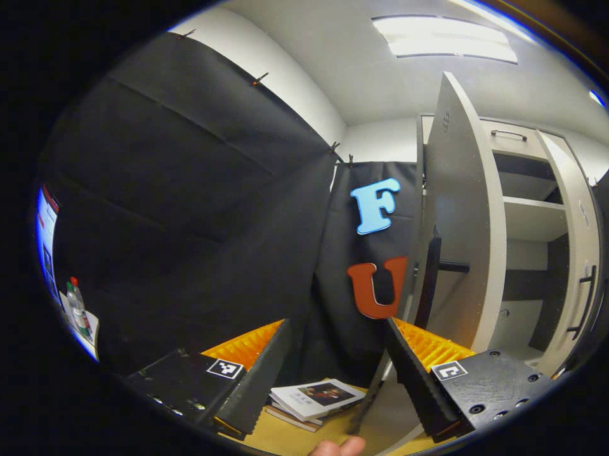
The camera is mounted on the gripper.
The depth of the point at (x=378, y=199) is 108.1 cm.
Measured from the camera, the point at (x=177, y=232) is 50.2 cm away.
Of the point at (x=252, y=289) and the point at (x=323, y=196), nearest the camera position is the point at (x=252, y=289).
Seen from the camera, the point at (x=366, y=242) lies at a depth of 101.6 cm.
